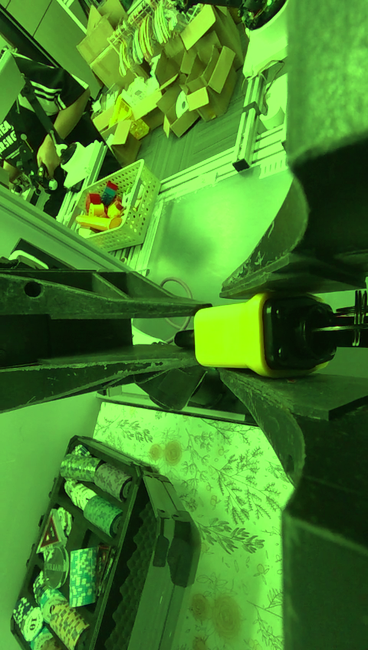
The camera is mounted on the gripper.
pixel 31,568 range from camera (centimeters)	58.8
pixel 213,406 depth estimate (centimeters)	51.8
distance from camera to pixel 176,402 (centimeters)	42.8
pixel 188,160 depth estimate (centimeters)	235.8
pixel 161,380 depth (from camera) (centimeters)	42.8
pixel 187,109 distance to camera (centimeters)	240.3
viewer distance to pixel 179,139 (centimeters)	256.8
